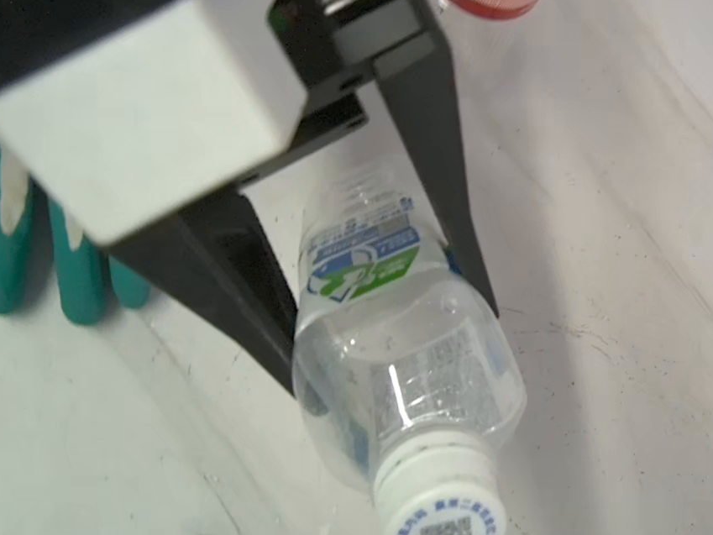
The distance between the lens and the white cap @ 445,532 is 12.2 cm.
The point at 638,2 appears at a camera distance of 43.9 cm.
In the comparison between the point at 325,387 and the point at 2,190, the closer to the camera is the point at 325,387.
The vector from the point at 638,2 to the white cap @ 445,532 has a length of 46.5 cm.
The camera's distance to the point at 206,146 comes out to 8.6 cm.
